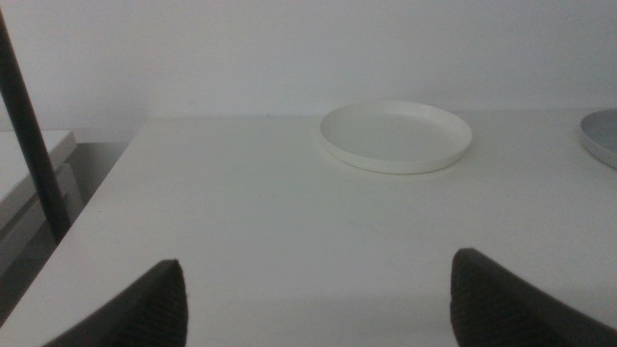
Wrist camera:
> Project the fingertip-to-dark pole vector onto the approach axis: how long is it (mm)? Use a full sentence.
Moving straight along its axis, the tool tip reaches the level of the dark pole after 281 mm.
> Give me the side offset to the dark pole, measured from the fingertips. [mm] Use a full sentence.
The side offset from the fingertips to the dark pole works out to 257 mm left.
